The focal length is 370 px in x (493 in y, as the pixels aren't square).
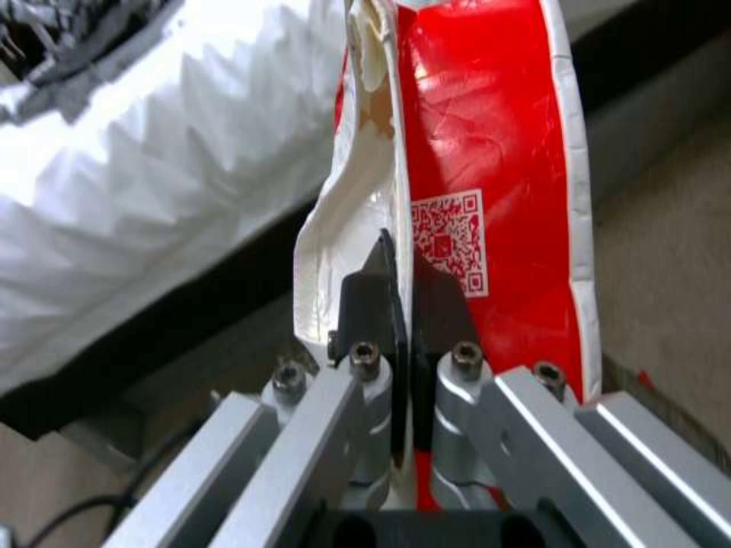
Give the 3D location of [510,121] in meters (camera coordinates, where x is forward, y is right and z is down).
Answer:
(0.148, 0.058, -0.047)

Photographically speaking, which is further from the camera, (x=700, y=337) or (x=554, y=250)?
(x=700, y=337)

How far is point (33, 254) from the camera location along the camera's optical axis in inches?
20.60

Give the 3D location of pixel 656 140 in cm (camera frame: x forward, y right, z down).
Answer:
(76.2, 60.9, -21.5)

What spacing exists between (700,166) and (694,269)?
0.740ft

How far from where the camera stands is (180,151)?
48.9cm

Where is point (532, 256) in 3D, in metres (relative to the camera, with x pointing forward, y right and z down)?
(0.145, 0.066, -0.006)

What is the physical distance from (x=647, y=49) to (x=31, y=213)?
985 millimetres

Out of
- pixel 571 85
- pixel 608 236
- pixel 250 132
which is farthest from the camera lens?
pixel 608 236

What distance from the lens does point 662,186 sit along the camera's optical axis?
0.79m

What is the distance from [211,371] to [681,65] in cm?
103.8

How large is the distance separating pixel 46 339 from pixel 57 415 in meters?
0.18

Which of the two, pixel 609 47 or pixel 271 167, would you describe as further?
pixel 609 47

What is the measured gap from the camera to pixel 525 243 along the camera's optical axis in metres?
0.15

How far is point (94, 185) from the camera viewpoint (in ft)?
1.64

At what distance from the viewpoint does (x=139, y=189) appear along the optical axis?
1.665ft

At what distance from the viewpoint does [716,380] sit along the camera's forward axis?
56.8 centimetres

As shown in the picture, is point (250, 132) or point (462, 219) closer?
point (462, 219)

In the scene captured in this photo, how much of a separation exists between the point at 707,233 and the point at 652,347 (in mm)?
233

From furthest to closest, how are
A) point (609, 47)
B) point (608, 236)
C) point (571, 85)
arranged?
point (608, 236), point (609, 47), point (571, 85)

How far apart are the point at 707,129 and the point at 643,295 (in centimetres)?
38.2

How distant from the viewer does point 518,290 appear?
144mm

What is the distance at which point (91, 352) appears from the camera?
669mm
